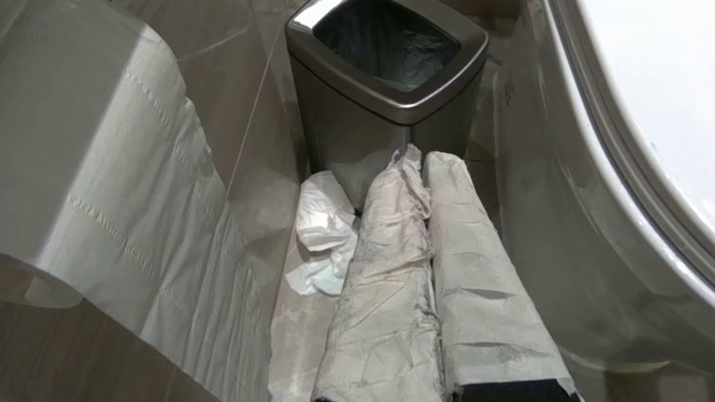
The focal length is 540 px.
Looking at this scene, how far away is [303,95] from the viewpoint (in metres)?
0.723

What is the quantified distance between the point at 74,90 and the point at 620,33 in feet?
1.289

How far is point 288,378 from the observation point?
76.7 centimetres

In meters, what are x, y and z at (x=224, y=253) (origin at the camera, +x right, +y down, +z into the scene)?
(-0.080, 0.032, 0.326)

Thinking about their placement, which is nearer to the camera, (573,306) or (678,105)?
(678,105)

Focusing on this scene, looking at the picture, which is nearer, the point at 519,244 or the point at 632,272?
the point at 632,272

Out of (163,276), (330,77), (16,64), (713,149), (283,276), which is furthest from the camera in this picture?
(283,276)

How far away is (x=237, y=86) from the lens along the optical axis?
0.561m

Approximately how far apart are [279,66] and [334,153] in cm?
14.4

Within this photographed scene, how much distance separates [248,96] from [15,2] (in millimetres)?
346

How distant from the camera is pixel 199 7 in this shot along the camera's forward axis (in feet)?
1.489

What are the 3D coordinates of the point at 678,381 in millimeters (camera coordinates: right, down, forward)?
(440, 248, 725)

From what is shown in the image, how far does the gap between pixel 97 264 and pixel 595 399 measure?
2.320ft

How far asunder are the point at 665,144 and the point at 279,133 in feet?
1.623

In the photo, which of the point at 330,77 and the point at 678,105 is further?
the point at 330,77

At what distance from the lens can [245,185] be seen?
61.1 cm

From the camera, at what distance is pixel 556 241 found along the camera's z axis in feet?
2.102

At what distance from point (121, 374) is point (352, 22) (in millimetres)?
518

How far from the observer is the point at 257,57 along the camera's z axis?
2.015ft

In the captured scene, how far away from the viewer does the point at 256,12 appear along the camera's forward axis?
0.597 metres

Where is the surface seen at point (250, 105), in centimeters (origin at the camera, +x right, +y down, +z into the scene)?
(-12.0, -10.7, 61.0)

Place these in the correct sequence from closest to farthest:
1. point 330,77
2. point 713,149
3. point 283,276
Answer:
point 713,149, point 330,77, point 283,276

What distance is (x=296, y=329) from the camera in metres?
0.802
